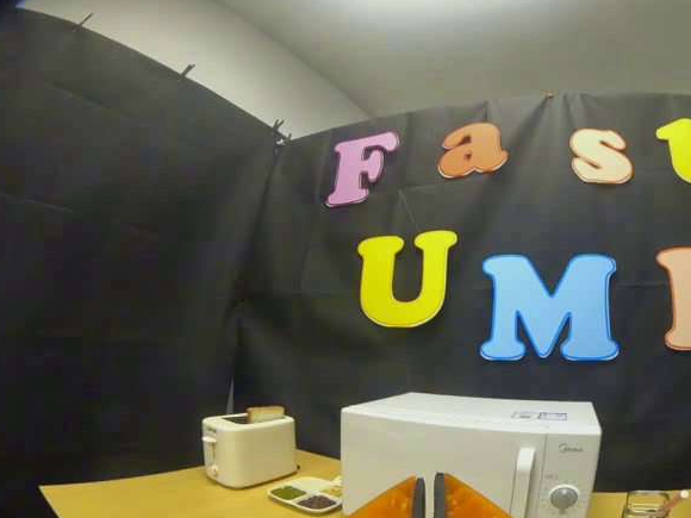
camera-nearest of the white microwave located at (469, 448) and the cream toaster located at (248, 448) = white microwave
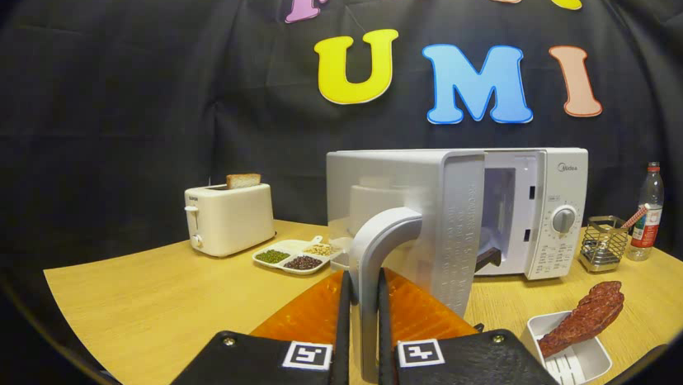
camera-nearest of the door handle located at (369, 287) and the table located at (158, 303) = door handle
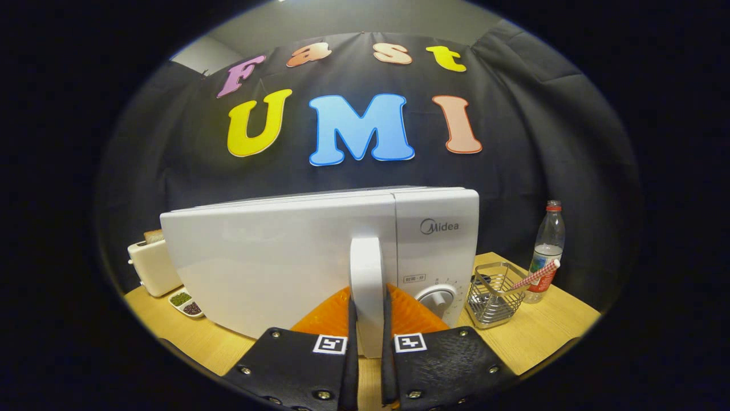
camera-nearest of the white microwave located at (274, 257) and the surface at (417, 111) = white microwave located at (274, 257)
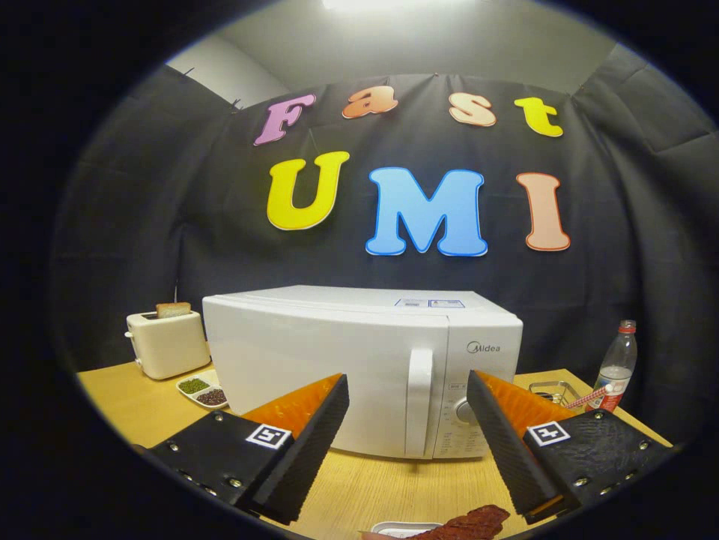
camera-nearest of the surface at (515, 215) and the microwave located at (343, 360) = microwave located at (343, 360)
